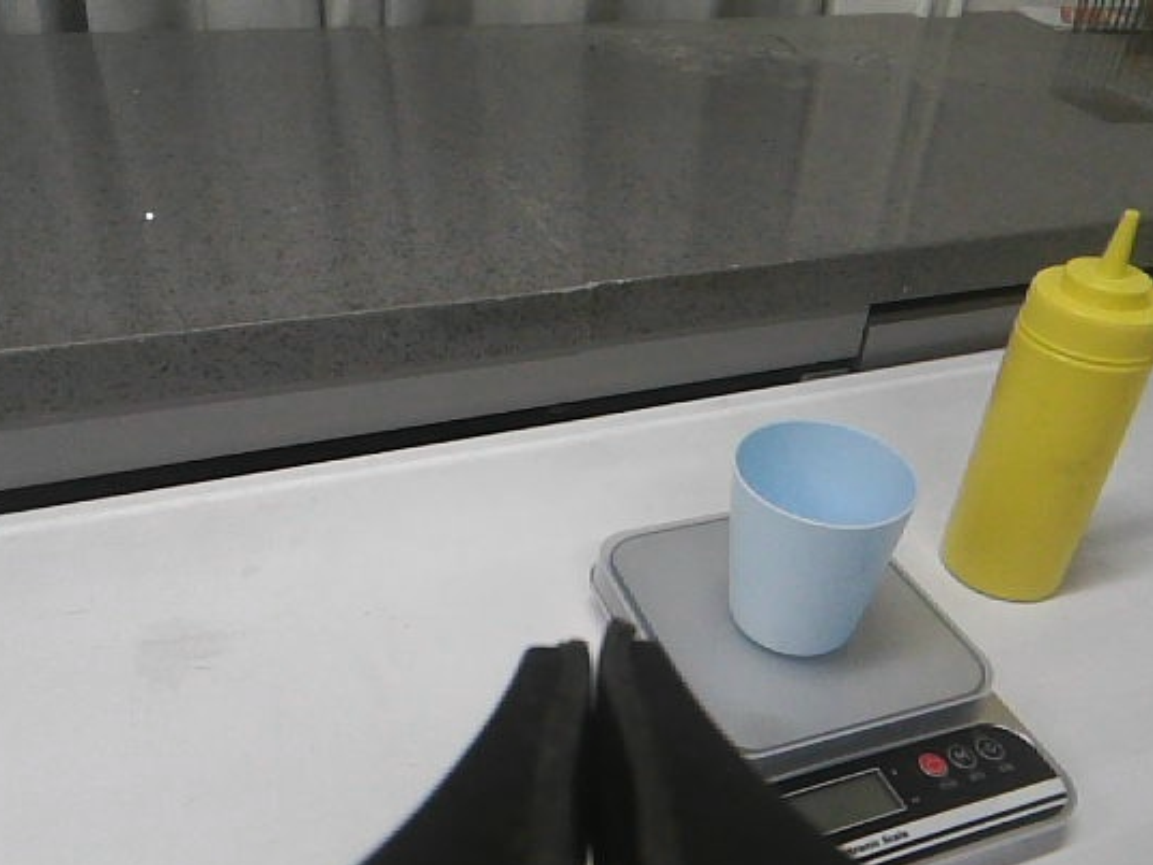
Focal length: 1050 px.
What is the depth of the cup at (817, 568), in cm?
44.5
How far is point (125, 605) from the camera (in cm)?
51.2
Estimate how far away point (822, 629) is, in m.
0.45
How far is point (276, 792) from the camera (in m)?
0.43
